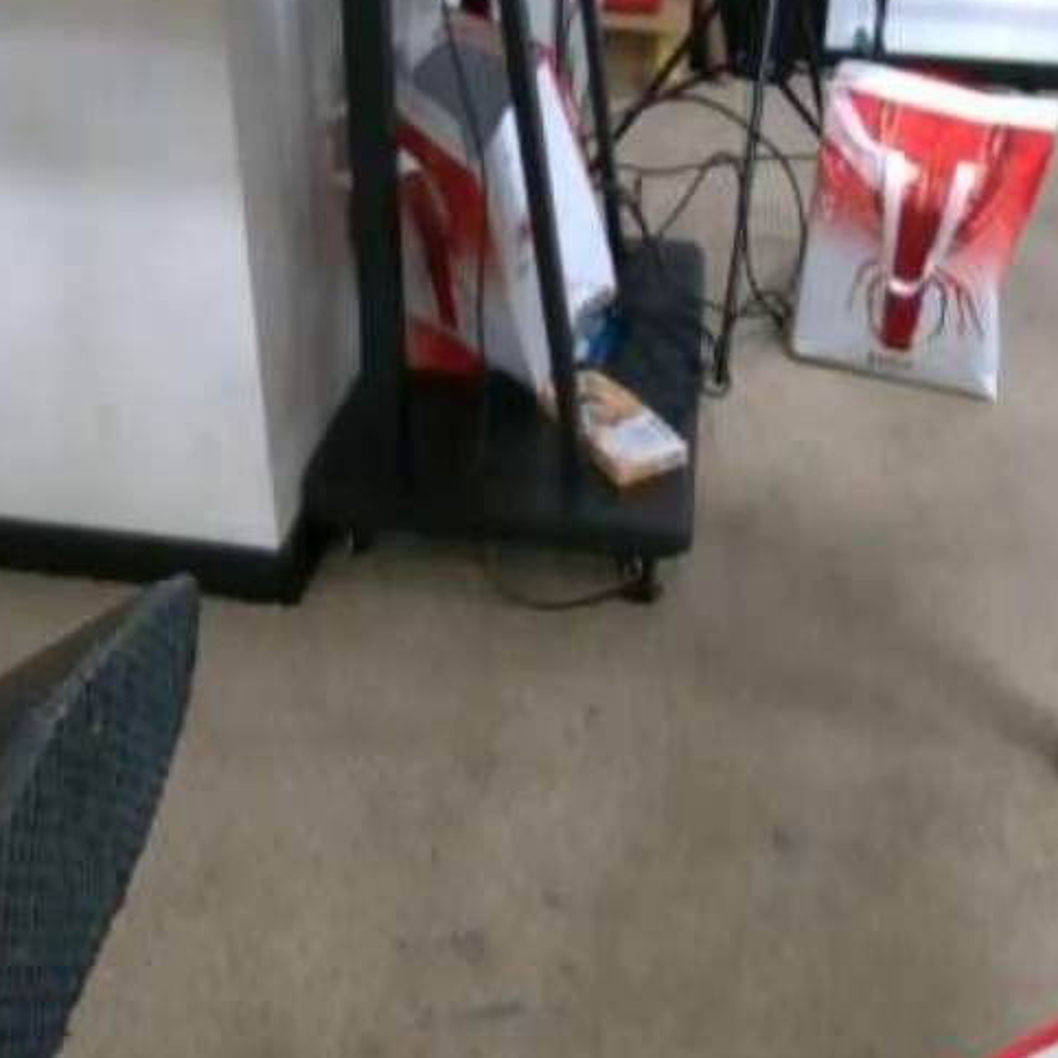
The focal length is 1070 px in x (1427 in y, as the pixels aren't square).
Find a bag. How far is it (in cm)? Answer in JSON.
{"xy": [934, 165], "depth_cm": 137.6}
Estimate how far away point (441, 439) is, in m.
1.190
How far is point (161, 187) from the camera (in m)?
0.943
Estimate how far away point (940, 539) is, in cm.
122.6
